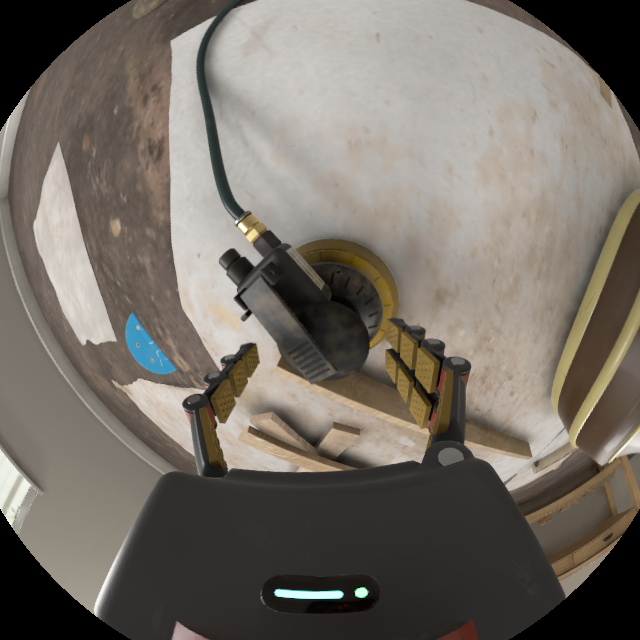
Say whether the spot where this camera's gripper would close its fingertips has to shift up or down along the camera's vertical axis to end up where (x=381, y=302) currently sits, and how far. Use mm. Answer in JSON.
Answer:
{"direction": "up", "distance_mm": 44}

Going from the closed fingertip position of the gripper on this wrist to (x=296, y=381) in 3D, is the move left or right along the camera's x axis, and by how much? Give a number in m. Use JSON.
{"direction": "left", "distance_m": 0.029}

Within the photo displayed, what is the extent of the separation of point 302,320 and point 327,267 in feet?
0.207

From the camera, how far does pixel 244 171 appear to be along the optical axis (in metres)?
0.190

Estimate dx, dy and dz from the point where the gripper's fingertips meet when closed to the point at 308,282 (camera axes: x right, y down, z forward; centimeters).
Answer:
(-1.0, -5.4, -0.3)

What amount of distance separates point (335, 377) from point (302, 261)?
0.334 feet

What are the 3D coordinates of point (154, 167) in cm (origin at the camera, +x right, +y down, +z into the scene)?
(-22.2, -20.5, 19.2)

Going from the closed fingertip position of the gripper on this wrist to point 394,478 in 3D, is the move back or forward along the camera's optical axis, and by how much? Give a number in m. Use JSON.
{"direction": "back", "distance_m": 0.125}

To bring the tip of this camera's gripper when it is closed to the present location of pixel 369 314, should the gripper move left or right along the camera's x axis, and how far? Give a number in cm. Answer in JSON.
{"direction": "right", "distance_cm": 4.5}

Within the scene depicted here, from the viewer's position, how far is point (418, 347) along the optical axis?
0.124 meters

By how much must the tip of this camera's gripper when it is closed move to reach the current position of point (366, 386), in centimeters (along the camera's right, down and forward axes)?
(6.1, 6.2, 11.9)

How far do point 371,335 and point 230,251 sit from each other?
0.511 feet

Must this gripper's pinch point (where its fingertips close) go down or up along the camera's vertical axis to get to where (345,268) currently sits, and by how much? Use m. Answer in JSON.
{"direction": "up", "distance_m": 0.074}

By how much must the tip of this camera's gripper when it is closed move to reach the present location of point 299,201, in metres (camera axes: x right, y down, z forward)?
(-0.022, -0.145, 0.035)

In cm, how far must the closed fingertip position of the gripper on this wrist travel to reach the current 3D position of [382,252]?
12.4

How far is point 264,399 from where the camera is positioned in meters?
0.374

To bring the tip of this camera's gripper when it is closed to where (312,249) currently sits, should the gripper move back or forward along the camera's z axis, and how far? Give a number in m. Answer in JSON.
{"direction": "forward", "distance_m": 0.044}

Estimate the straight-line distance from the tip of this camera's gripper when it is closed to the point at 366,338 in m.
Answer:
0.037

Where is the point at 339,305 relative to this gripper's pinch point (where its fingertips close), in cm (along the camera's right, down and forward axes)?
(1.3, -3.8, 0.0)

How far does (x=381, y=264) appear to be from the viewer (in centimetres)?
21.1
